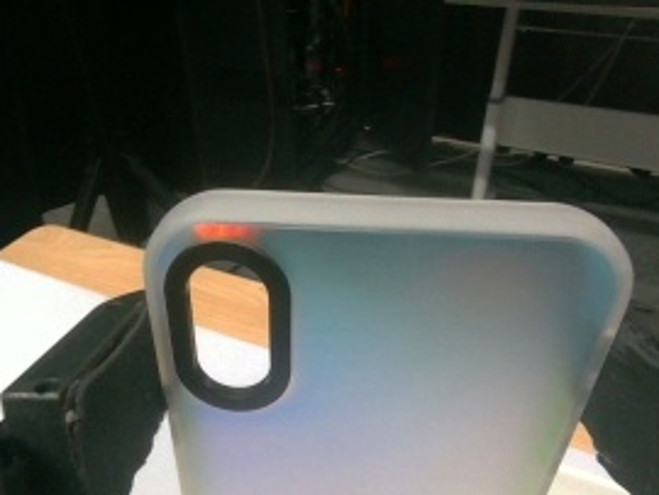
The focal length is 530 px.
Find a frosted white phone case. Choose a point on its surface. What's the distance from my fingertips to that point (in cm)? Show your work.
Where the fingertips would meet: at (355, 331), depth ≈ 11.2 cm
Frosted white phone case: at (396, 415), depth ≈ 8.7 cm
Ahead = object depth - fingertip depth = 8.7 - 11.2 = -2.5 cm
Right of the fingertips ≈ 0.5 cm
Down from the fingertips ≈ 1.2 cm
Total distance = √(ahead² + right² + down²) = √((-2.5)² + 0.5² + 1.2²) = 2.8 cm
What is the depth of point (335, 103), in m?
1.849
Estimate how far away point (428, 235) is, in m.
0.071
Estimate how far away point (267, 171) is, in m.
1.561
